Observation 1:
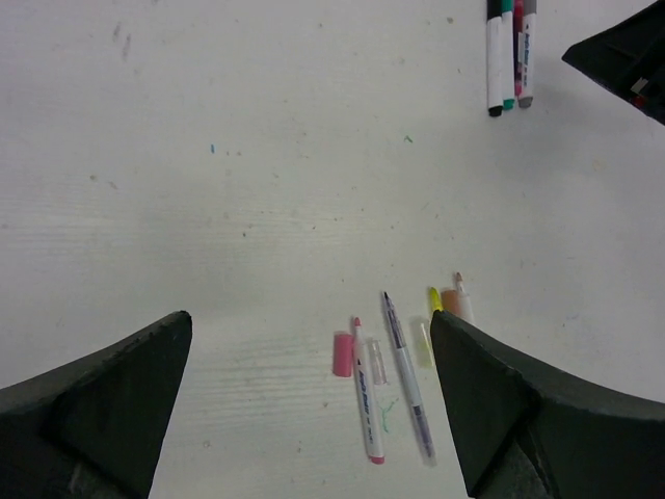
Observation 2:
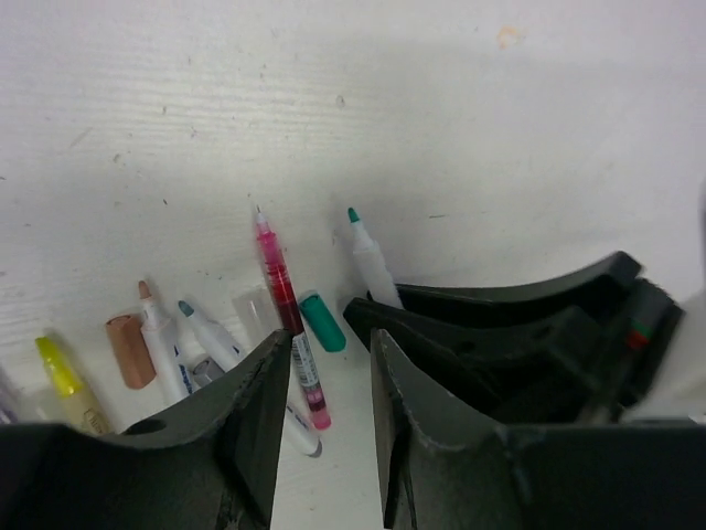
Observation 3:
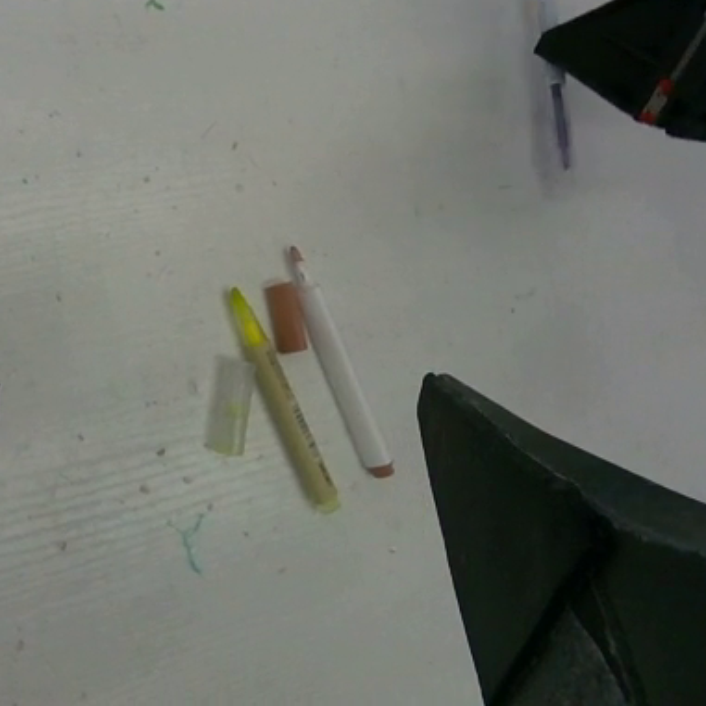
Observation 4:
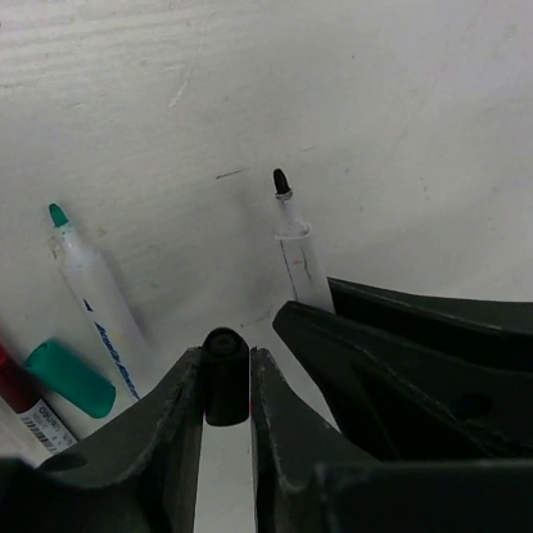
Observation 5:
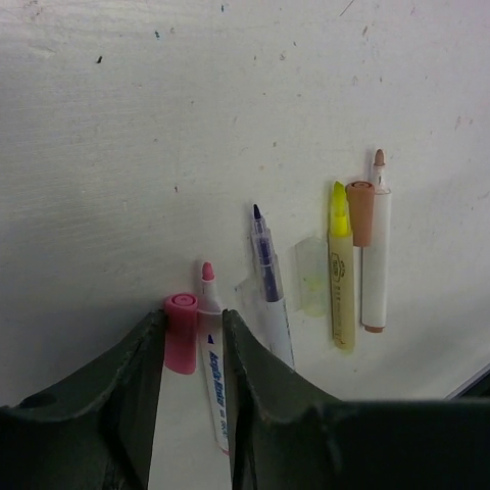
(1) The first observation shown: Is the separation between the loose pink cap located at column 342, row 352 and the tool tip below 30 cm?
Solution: yes
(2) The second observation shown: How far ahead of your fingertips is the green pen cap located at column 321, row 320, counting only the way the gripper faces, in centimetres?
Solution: Around 4.4 cm forward.
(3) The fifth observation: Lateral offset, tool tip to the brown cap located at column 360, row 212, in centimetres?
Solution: About 7.5 cm to the right, I think.
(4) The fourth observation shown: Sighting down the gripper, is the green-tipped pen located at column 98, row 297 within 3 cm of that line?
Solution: no
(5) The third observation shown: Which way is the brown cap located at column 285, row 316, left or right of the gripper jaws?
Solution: That's right.
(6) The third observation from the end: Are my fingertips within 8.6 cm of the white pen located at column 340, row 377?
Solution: no
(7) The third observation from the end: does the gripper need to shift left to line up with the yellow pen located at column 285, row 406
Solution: no
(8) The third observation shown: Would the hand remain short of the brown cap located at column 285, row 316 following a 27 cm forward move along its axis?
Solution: no
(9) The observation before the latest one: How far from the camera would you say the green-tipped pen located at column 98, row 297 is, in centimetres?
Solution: About 16.6 cm.
